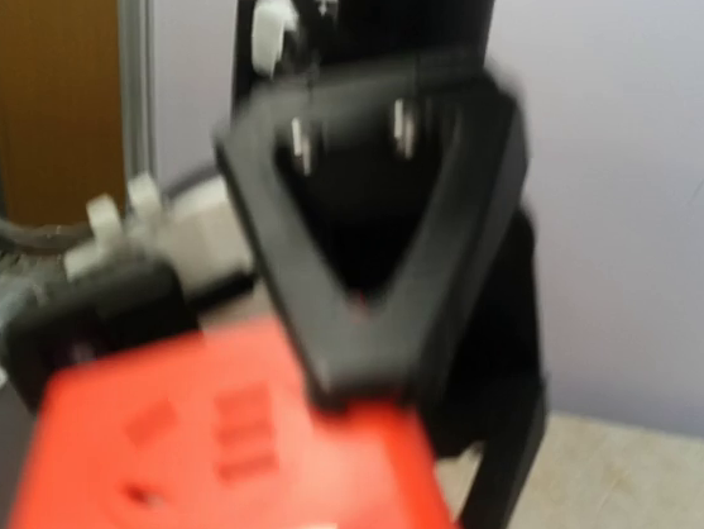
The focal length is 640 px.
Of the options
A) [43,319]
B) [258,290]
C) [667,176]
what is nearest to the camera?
[43,319]

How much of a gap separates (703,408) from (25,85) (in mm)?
1151

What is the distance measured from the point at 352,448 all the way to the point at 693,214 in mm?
674

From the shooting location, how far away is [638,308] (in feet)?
2.303

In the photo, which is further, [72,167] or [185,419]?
[72,167]

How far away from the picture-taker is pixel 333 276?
0.315 feet

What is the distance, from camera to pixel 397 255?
0.145 metres

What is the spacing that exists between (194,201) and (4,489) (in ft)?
1.692

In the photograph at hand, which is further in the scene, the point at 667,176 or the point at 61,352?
the point at 667,176

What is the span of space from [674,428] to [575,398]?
0.465 feet

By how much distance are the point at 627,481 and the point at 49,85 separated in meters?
1.023

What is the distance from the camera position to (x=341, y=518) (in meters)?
0.067

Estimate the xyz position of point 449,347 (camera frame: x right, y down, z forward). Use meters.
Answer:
(0.014, 0.011, 0.089)

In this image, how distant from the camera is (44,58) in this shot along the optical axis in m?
0.974

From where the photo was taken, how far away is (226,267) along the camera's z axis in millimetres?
181

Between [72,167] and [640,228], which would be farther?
[72,167]

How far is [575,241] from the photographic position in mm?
682

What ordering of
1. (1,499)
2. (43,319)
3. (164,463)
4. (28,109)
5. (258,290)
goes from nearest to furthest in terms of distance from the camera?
(164,463)
(43,319)
(258,290)
(1,499)
(28,109)

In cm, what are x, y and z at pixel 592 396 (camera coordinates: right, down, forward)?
(30.1, 16.4, 77.2)

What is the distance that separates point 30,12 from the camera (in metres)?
0.946

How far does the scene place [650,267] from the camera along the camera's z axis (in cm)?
67.6

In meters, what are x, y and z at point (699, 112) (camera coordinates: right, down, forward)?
(0.345, -0.152, 0.590)

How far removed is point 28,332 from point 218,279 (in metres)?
0.054
